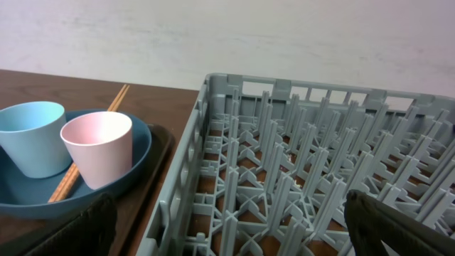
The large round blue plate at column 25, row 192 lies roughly 31.7 cm from the fingertips.
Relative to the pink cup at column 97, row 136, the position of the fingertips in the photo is lower.
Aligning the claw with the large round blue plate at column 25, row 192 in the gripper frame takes 25.0 cm left and 12.2 cm down.
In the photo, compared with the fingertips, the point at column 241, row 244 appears lower.
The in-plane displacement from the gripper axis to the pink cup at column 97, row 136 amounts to 17.2 cm left and 6.7 cm down.
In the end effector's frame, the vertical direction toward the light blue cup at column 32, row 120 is down.
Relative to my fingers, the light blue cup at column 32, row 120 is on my left.
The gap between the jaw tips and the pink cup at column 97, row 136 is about 27.3 cm.
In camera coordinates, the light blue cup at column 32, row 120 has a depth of 31.0 cm.
